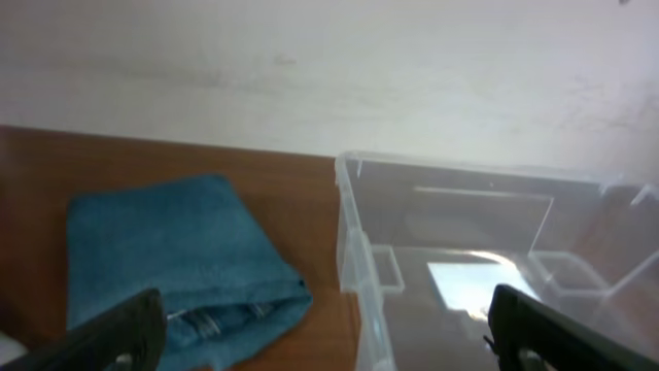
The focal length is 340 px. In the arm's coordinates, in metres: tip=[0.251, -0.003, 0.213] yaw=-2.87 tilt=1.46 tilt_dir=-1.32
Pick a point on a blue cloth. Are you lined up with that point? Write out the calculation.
Blue cloth: pixel (170, 236)
Going straight down, the gripper lands: below the image
Offset right in the image ≈ -0.139 m
Offset up in the image ≈ 0.193 m
Image right, in the arm's axes = (cos(yaw), sin(yaw)) = (cos(-2.87), sin(-2.87)) = (-0.963, -0.268)
Image up, in the arm's axes = (-sin(yaw), cos(yaw)) = (0.268, -0.963)
Move = offset right · image right + offset up · image up = -0.139 · (-0.963, -0.268) + 0.193 · (0.268, -0.963) = (0.186, -0.149) m
New position = tip + move = (0.251, -0.003) + (0.186, -0.149) = (0.437, -0.152) m
Distance to move = √(0.186² + (-0.149)²) = 0.238 m
Lined up (within 0.02 m)? 0.238 ≥ 0.02, so no
